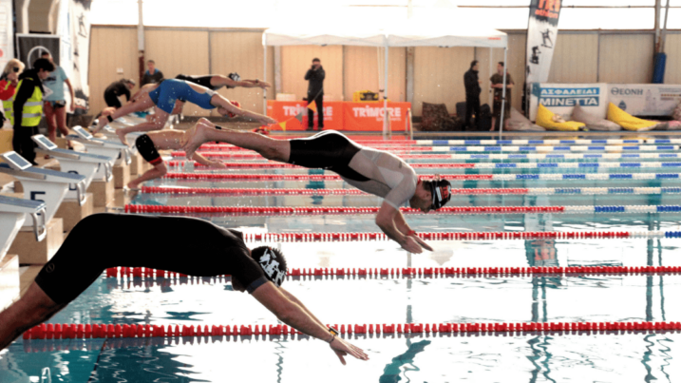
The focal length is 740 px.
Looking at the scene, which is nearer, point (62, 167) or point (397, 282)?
point (397, 282)

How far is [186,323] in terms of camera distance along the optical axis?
447cm

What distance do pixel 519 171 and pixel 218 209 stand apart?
594cm

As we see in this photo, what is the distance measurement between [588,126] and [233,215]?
15.4m

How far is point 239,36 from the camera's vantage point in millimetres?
23074

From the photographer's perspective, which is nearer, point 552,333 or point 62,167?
point 552,333

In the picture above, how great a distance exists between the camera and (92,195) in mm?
7676

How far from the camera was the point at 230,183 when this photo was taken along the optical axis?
1046 cm

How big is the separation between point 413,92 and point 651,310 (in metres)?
19.0

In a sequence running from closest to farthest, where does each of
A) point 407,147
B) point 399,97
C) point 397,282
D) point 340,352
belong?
point 340,352, point 397,282, point 407,147, point 399,97

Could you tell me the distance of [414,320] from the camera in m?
4.60

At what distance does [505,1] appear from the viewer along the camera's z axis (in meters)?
23.9

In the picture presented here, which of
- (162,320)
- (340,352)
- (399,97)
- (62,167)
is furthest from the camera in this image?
(399,97)

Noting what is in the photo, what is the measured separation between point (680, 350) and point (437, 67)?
1983 cm

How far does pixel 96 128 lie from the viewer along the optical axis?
9.45m

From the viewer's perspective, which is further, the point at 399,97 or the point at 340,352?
the point at 399,97

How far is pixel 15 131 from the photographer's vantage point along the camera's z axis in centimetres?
894

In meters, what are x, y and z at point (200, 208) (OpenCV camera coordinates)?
(-1.54, 0.19, 8.18)

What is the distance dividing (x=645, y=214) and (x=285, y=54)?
630 inches

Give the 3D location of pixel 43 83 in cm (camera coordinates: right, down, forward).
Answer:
(-418, -152, 1045)

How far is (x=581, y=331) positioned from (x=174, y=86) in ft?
18.8

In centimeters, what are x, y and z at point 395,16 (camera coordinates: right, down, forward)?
(179, -568, 2400)

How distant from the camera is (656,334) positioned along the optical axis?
4395 millimetres
